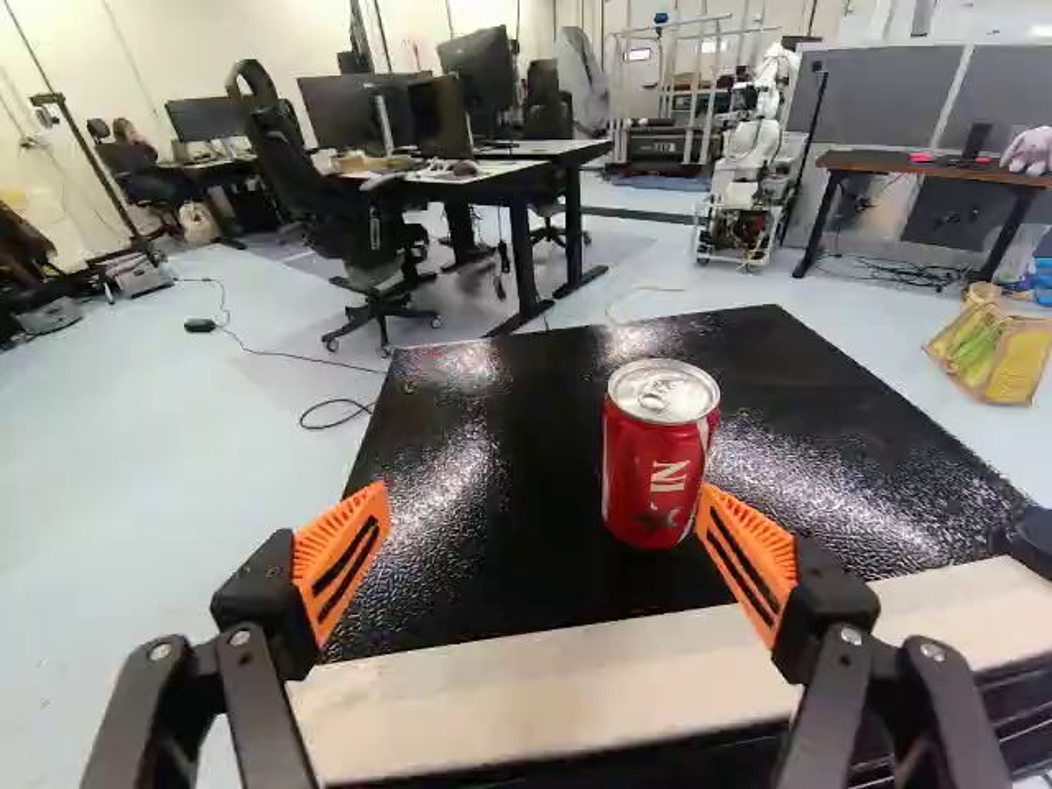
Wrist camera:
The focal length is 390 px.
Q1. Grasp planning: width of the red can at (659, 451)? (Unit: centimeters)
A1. 5.3 centimeters

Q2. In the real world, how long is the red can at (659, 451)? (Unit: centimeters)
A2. 11.5 centimeters

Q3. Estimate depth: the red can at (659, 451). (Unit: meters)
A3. 0.192 meters

